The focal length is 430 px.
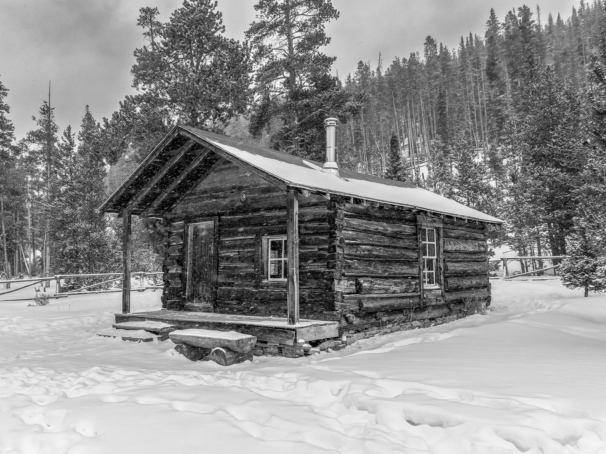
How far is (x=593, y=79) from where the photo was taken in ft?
57.1

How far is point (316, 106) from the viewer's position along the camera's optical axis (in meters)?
24.9

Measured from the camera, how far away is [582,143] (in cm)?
2070

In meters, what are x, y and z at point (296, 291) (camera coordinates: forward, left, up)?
(8.69, 0.13, -1.30)

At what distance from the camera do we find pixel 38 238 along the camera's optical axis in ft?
156

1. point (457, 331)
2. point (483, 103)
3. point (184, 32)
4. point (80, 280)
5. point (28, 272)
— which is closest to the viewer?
point (457, 331)

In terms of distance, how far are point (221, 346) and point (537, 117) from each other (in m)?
28.8

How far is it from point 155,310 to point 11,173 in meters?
39.7

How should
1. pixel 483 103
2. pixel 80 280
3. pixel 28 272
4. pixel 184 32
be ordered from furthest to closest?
pixel 483 103 > pixel 28 272 > pixel 80 280 > pixel 184 32

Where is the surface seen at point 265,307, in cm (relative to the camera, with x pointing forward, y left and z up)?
(1091, 95, -204)

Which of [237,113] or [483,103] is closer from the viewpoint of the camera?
[237,113]

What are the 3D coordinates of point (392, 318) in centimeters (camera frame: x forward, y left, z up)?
(1125, -233, -238)

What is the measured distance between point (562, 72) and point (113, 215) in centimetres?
7029

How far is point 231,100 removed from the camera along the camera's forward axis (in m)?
21.8

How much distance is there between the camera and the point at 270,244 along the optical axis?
11.2 metres

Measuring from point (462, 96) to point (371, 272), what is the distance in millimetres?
67136

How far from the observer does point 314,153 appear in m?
25.6

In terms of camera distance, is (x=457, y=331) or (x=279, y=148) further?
(x=279, y=148)

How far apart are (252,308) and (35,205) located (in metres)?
44.8

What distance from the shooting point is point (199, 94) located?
20.8 m

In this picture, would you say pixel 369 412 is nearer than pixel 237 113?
Yes

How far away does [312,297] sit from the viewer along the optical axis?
10.1 m

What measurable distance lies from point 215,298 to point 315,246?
11.6 ft
